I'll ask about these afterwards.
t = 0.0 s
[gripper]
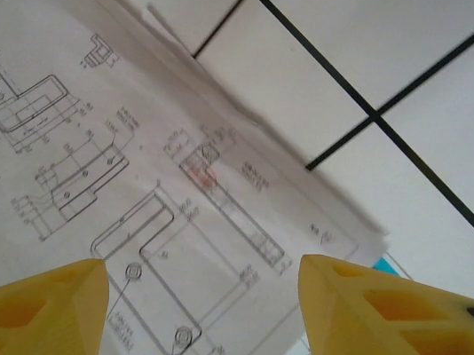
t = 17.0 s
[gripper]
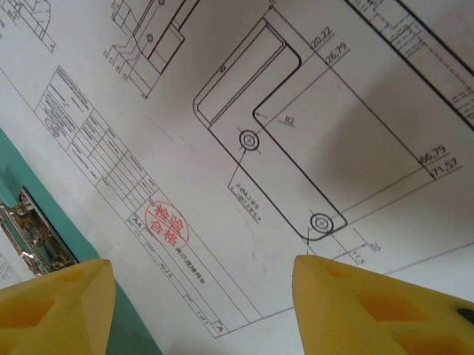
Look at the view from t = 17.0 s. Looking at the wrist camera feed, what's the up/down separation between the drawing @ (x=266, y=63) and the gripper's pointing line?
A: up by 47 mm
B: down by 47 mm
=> A
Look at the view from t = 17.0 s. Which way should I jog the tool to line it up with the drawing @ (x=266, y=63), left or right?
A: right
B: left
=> A
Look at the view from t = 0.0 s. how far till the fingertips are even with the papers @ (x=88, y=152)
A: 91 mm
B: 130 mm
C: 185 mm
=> B
